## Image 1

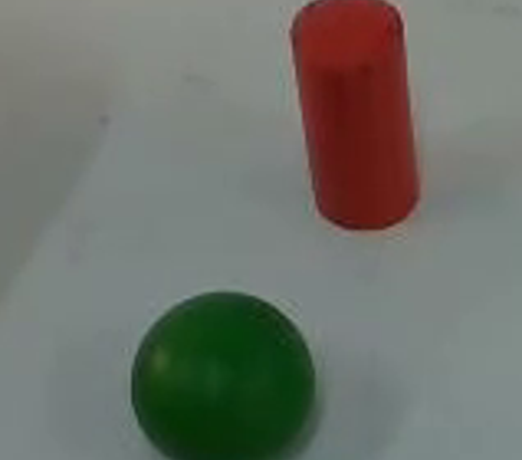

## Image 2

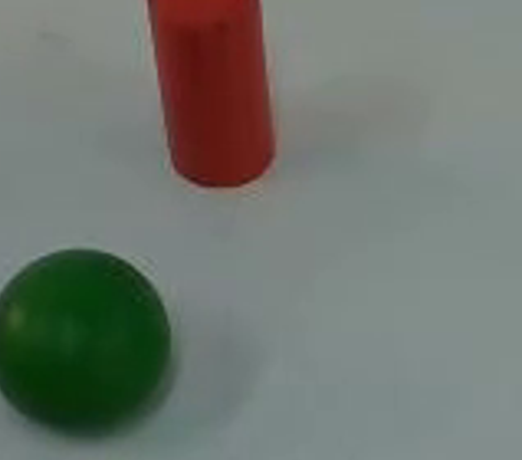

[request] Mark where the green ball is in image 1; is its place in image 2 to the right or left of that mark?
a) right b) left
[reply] b
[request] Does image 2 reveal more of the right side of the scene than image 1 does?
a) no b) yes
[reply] b
